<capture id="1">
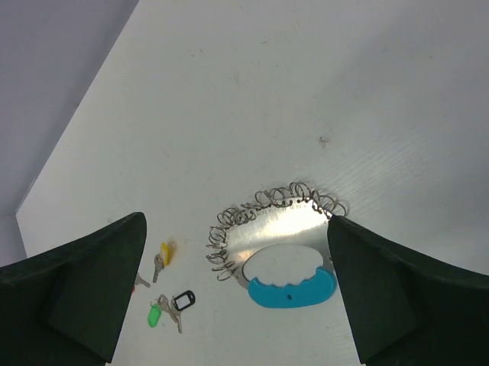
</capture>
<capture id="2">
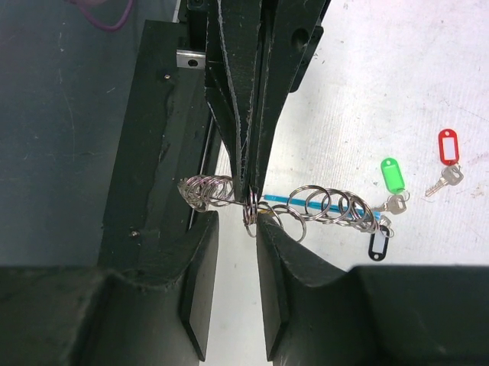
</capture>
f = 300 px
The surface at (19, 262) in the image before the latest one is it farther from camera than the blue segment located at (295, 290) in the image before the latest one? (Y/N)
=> N
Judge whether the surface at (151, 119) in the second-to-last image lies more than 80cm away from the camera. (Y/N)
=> N
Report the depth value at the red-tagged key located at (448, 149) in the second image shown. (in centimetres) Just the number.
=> 39.5
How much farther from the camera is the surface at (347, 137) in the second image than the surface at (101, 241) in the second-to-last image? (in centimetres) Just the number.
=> 31.4
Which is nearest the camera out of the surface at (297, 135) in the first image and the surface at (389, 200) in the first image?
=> surface at (389, 200) in the first image
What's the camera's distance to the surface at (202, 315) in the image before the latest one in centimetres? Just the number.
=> 43.6
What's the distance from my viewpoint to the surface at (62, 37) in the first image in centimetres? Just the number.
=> 50.2
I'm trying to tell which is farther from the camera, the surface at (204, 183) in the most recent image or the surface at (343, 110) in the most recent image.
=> surface at (343, 110) in the most recent image
